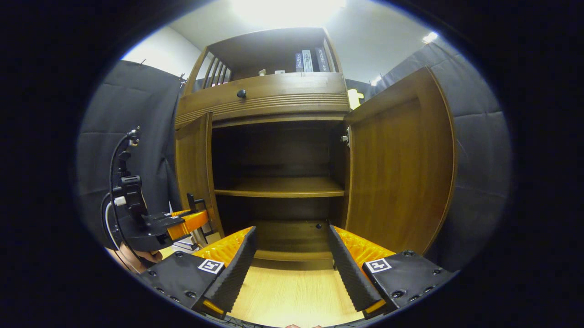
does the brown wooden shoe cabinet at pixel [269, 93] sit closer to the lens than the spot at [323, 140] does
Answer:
Yes.
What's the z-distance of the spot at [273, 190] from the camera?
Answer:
402 millimetres.
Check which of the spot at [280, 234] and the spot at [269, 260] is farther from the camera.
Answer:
The spot at [280, 234].
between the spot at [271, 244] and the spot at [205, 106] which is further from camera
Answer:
The spot at [271, 244].
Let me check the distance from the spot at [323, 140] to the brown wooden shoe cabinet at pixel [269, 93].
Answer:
434 millimetres.
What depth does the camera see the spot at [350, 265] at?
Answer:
71 millimetres.
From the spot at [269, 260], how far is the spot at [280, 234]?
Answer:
148 millimetres.
